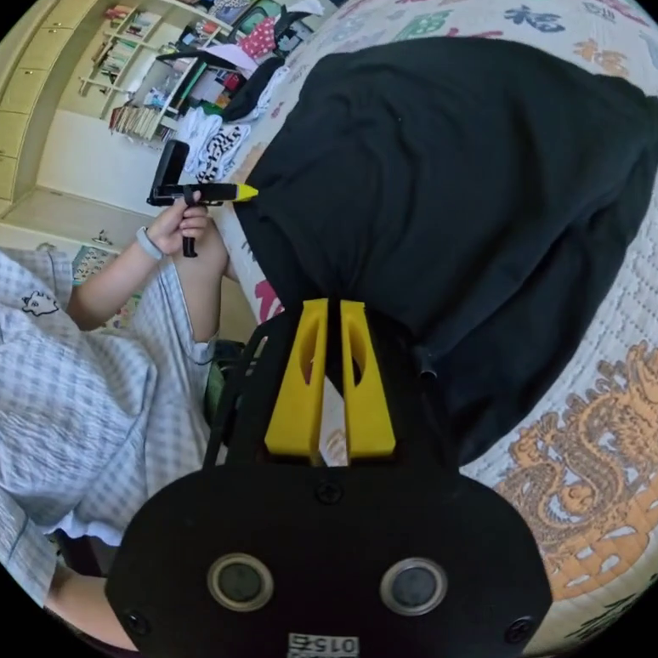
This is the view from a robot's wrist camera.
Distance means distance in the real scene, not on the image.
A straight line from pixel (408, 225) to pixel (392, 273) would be 1.4 inches long.
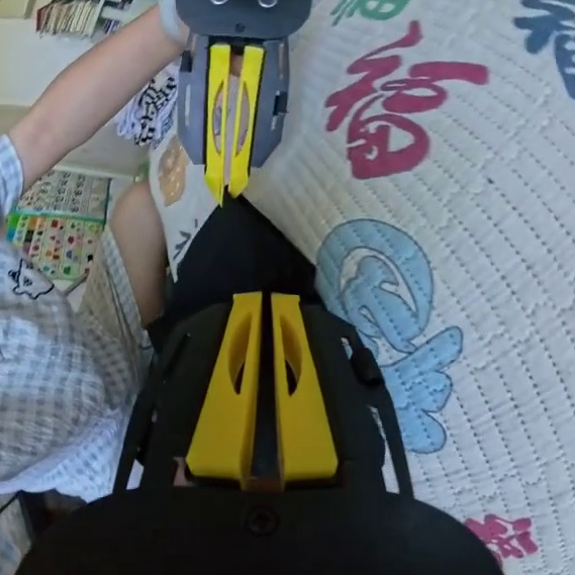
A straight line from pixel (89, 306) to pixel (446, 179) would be 24.5 inches long.
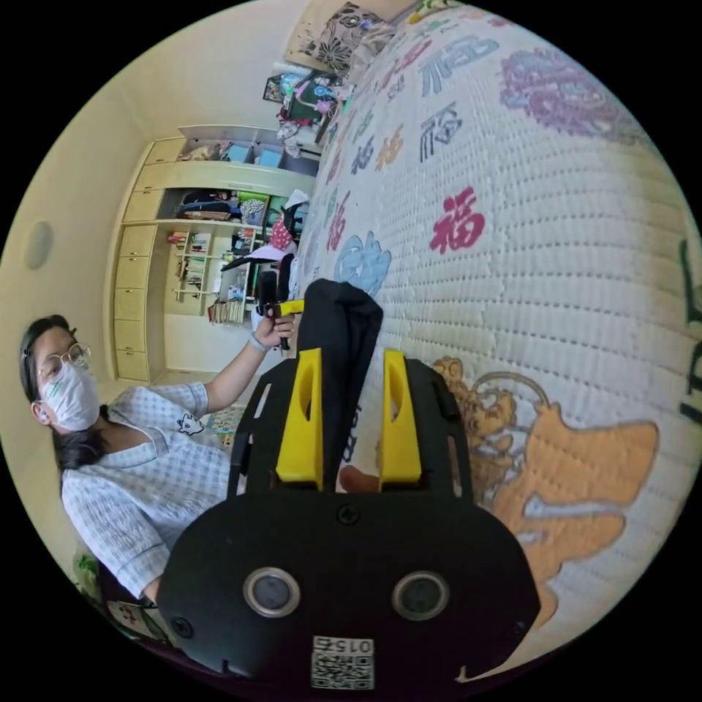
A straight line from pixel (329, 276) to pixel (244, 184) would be 94.6 inches long.
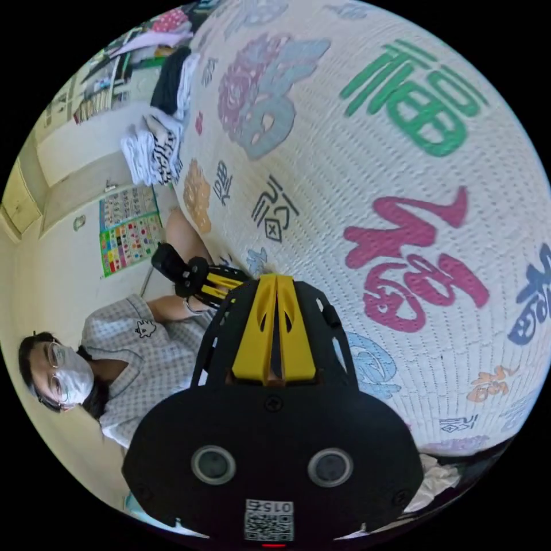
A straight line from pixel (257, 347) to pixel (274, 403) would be 1.1 inches long.
